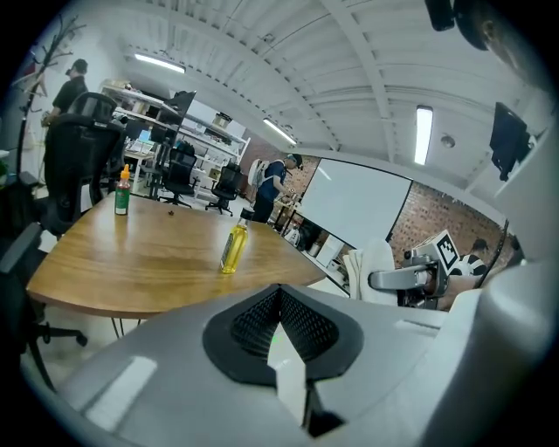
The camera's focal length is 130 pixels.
Along the viewing direction, how far away is the spot at (224, 273)? 374 mm
From where this photo was taken, how far away is the bottle at (233, 246)? 368 mm
I'd like the distance from the camera to the spot at (307, 120). 2746 mm
